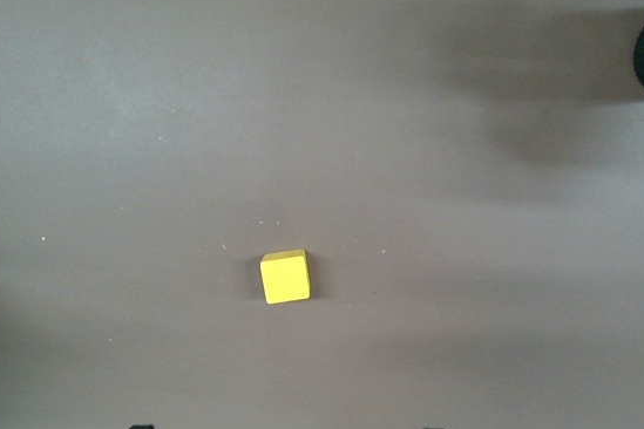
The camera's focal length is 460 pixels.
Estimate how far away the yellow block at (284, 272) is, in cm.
52.9
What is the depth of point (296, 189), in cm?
53.5
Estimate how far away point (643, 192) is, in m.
0.53
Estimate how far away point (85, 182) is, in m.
0.53
